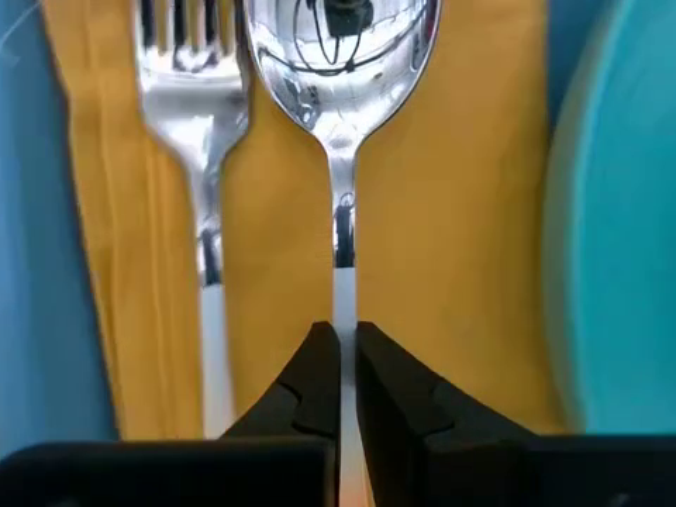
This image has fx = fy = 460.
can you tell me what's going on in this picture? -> a black gripper is positioned around the white handle of a spoon, which lies beside a fork on a yellow-orange cloth, with a turquoise dish off to the side.
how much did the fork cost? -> i can't tell what the fork cost from a photo.
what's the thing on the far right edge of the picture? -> a turquoise rounded dish
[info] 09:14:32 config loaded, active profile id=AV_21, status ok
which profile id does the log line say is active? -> the active profile id is AV_21.
At what distance from the camera does the spoon at (338, 71) appear? In centimeters, please. Format: JSON -> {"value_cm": 10.4}
